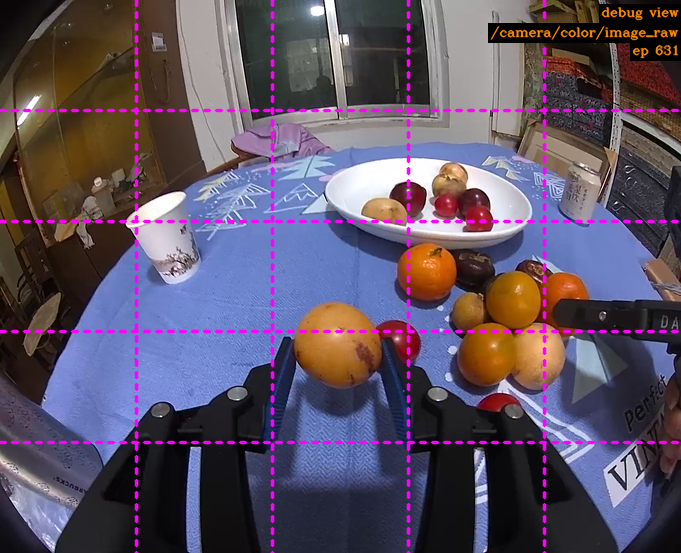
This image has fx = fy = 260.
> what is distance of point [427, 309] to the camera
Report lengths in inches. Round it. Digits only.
8
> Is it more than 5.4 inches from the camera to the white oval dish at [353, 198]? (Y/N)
Y.
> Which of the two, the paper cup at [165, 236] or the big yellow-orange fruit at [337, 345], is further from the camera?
paper cup
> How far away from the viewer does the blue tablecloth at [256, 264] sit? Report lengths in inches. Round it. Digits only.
10
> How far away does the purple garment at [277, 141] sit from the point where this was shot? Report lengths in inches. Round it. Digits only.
38
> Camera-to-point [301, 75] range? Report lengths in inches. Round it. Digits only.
44
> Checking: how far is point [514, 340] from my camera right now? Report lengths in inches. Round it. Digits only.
5
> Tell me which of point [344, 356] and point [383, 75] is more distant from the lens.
point [383, 75]
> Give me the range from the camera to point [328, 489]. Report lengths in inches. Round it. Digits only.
4
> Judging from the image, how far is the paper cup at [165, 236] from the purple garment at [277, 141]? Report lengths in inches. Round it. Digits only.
37
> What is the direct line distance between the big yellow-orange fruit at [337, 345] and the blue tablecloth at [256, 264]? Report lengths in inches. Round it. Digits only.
7
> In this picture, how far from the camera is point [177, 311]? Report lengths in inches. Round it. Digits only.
8
